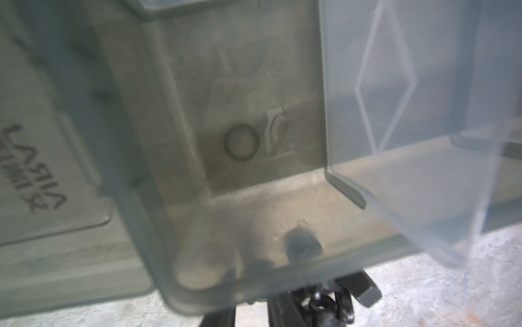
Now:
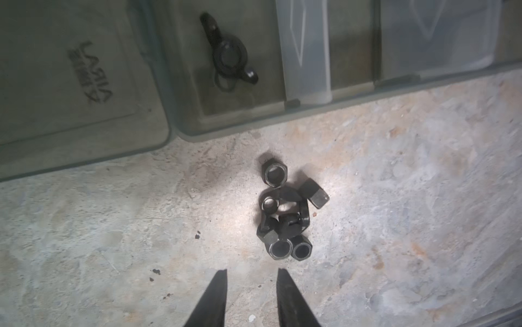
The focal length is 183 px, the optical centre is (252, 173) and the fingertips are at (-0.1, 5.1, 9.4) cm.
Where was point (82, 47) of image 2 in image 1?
[6, 133]
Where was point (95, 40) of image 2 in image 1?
[25, 124]
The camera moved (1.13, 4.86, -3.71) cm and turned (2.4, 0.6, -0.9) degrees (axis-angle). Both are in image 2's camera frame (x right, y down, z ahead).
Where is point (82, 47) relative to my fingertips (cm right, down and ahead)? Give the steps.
In image 1: (6, 133)
Lens distortion: small
Corrected for the turn = (6, 133) rotated by (-2.4, -0.6, 0.9) degrees = (3, 137)
Parallax in y = 137 - 47 = 90 px
Pixels from centre = 137 - 173 = -36 px
Depth = (focal length * move down - pixels from centre * move ahead) / parallax = (183 * 4.86 - (-36) * (-3.71)) / 90 = (889.38 - 133.56) / 90 = 755.82 / 90 = 8.4 cm
Right of the camera: about -7.8 cm
Down from the camera: about -5.5 cm
From the fingertips = (right, down, depth) - fingertips = (-7.8, -5.5, 8.4) - (-0.1, 5.1, 9.4) = (-7.7, -10.6, -1.0) cm
Between the fingers? no
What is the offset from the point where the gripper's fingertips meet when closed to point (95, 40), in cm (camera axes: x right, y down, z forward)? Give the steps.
In image 1: (25, 124)
Lens distortion: small, but non-square pixels can throw off triangulation
Depth by eye: about 9.0 cm
Right of the camera: about -7.7 cm
Down from the camera: about -6.1 cm
From the fingertips = (right, down, depth) - fingertips = (-7.7, -6.1, 9.0) - (-0.1, 5.1, 9.4) = (-7.6, -11.2, -0.4) cm
Between the fingers? no
